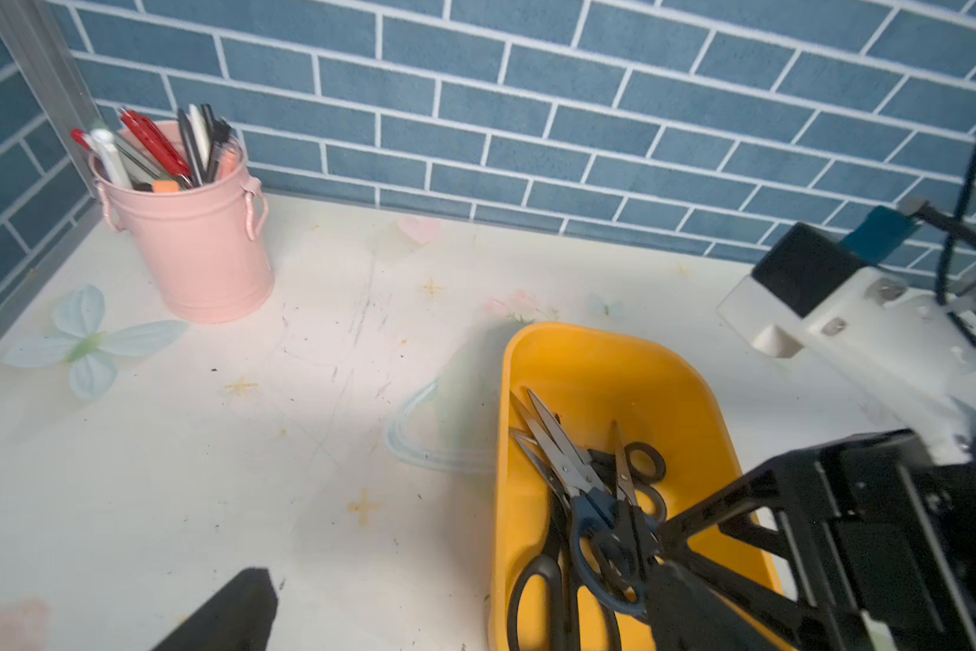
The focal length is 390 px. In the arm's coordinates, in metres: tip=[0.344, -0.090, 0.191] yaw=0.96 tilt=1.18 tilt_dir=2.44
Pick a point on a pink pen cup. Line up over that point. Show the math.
Pink pen cup: pixel (194, 229)
Going straight down, the gripper lands at: (400, 644)
Offset right in the picture ≈ -0.175 m
Offset up in the picture ≈ 0.220 m
Picture right, in the arm's axes = (cos(yaw), sin(yaw)) = (cos(0.96), sin(0.96)) = (0.574, 0.819)
Picture up, in the arm's axes = (-sin(yaw), cos(yaw)) = (-0.819, 0.574)
Move = offset right × picture right + offset up × picture up = -0.175 × (0.574, 0.819) + 0.220 × (-0.819, 0.574) = (-0.281, -0.017) m
Goal = tip + move = (0.344, -0.090) + (-0.281, -0.017) = (0.063, -0.107) m
Length of the move = √((-0.281)² + (-0.017)²) = 0.282 m
Lined up already (within 0.02 m)? 0.282 ≥ 0.02, so no
